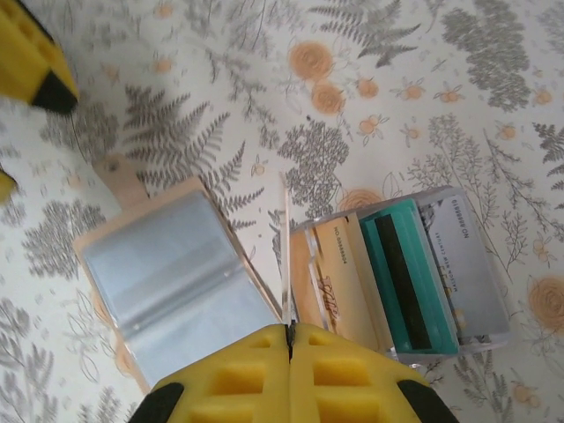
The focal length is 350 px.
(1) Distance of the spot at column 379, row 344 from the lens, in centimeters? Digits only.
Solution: 21
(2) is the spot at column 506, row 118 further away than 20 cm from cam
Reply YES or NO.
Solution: YES
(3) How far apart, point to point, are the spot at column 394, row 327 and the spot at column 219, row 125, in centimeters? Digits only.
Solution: 20
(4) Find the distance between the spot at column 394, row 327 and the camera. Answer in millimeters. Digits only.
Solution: 219
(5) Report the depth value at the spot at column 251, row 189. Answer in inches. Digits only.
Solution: 11
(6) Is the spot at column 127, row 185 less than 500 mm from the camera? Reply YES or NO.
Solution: YES
